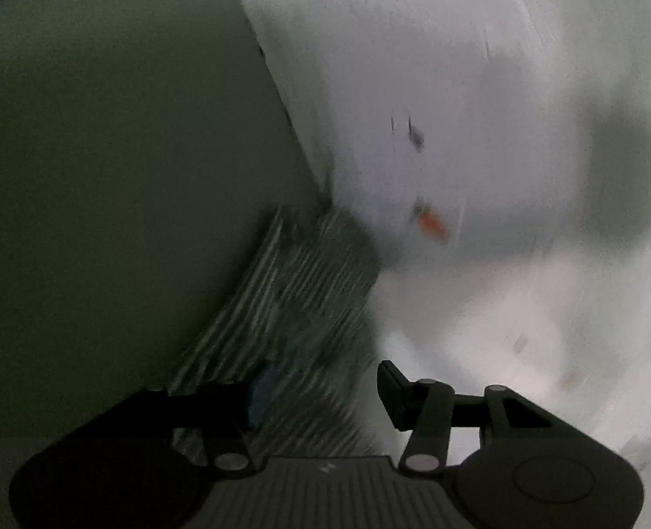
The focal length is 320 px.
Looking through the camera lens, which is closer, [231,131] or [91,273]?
[91,273]

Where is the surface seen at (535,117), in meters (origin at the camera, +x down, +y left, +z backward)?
(-0.193, -0.259, -0.320)

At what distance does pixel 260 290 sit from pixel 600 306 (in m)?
0.544

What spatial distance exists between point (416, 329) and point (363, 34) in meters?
0.473

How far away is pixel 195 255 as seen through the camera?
246mm

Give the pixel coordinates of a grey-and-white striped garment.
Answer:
(293, 306)

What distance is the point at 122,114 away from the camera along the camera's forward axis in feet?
0.613

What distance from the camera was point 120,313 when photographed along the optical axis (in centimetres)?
17.7

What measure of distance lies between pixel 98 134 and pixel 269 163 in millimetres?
207

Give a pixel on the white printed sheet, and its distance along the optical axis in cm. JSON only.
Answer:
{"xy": [435, 107], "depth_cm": 35.9}

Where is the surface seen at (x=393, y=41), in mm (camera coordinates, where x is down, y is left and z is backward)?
(-275, -81, -327)

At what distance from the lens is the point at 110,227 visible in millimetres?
178

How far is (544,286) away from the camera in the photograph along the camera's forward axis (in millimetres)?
432

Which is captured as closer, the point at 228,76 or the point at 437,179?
the point at 228,76

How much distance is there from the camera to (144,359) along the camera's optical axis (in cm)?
18.8

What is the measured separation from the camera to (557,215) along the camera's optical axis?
37.2 cm

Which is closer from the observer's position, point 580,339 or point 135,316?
point 135,316

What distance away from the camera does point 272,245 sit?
1.025ft

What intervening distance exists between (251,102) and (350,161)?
16.0 centimetres
